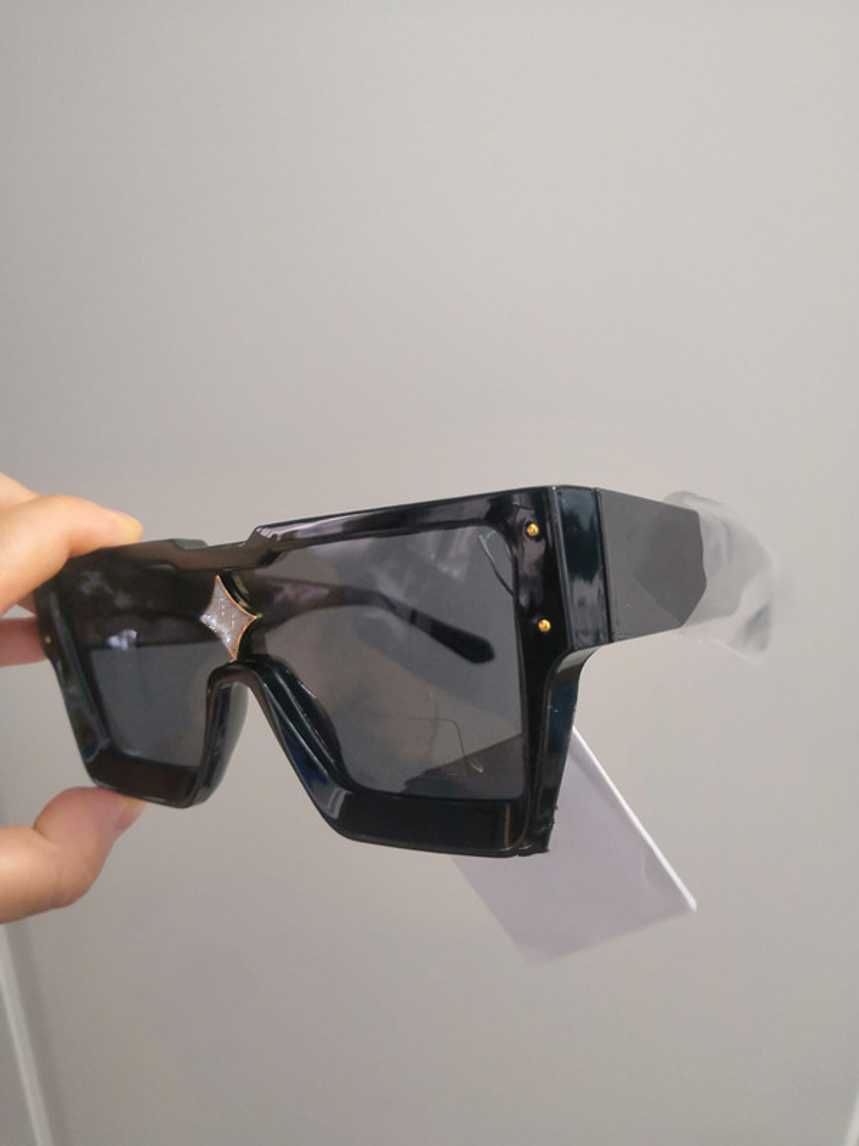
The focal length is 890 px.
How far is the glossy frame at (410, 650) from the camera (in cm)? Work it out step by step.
Opposite edges: (54, 676), (706, 587)
Physical span ~ 16.4 cm
Apparent span = sqrt((706 - 54)**2 + (676 - 587)**2) = 658 px
Distance from the camera = focal length * physical span / apparent span = 890 * 16.4 / 658 = 22.2 cm
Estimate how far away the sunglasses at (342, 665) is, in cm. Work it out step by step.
Opposite edges: (55, 678), (707, 585)
Physical span ~ 16.5 cm
Apparent span = sqrt((707 - 55)**2 + (678 - 585)**2) = 659 px
Distance from the camera = focal length * physical span / apparent span = 890 * 16.5 / 659 = 22.3 cm
